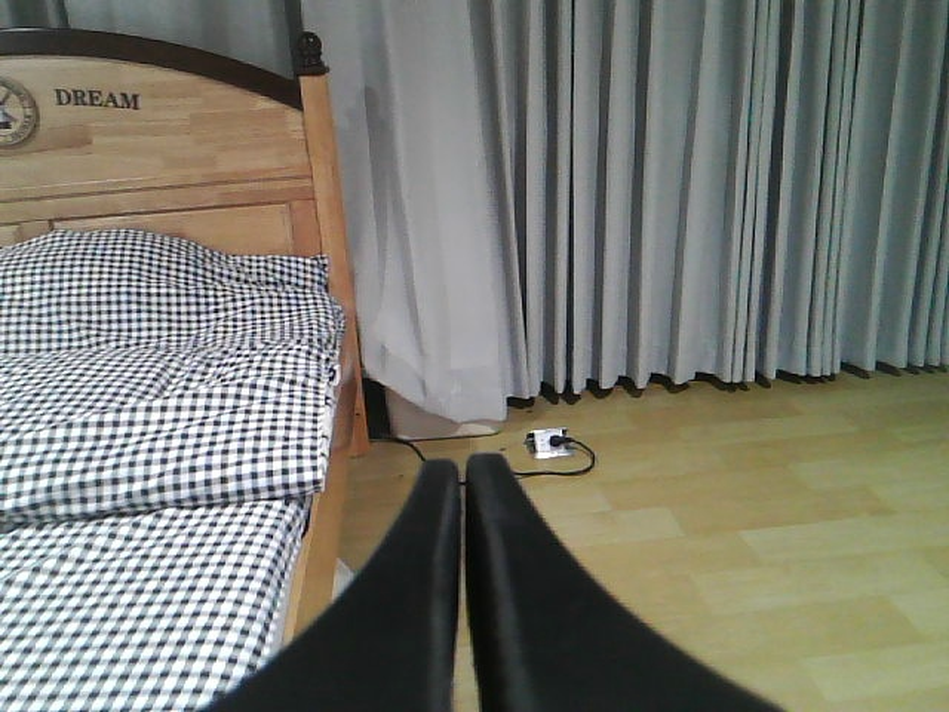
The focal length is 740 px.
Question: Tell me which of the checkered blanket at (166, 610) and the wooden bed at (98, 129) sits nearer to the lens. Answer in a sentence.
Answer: The closer one is the checkered blanket.

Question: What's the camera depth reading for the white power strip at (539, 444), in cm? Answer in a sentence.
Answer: Its depth is about 204.3cm.

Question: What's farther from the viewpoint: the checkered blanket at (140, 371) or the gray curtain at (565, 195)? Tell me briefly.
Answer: The gray curtain.

